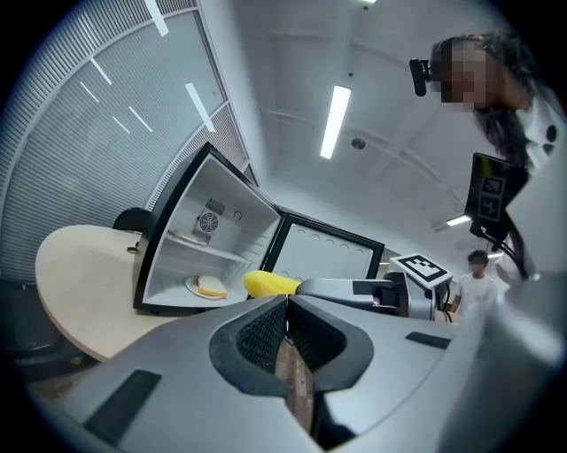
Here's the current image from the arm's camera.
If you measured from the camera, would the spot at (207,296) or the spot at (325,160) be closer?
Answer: The spot at (207,296)
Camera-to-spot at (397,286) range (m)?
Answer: Roughly 0.111 metres
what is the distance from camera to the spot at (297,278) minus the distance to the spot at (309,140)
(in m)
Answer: Roughly -2.151 metres
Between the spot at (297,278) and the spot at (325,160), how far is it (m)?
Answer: Roughly 3.275 metres
